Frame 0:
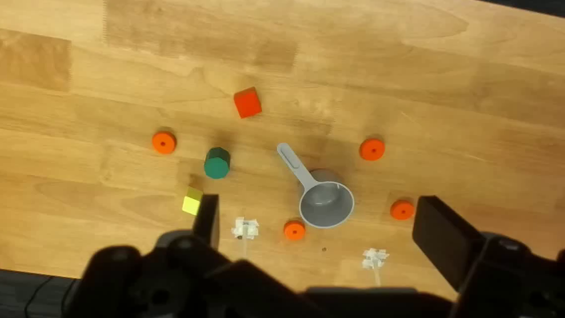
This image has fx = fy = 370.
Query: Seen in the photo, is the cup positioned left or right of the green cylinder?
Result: right
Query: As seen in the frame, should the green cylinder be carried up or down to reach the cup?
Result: down
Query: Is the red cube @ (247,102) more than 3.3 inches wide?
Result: no
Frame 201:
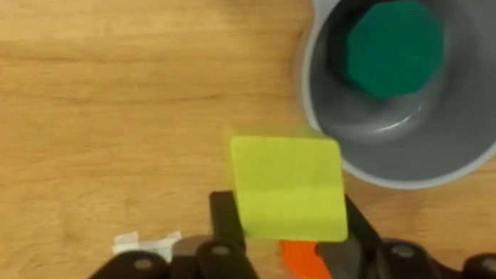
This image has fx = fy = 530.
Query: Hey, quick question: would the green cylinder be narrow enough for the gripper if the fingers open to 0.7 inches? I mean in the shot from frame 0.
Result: no
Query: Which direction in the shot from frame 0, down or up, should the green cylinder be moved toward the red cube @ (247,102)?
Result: up
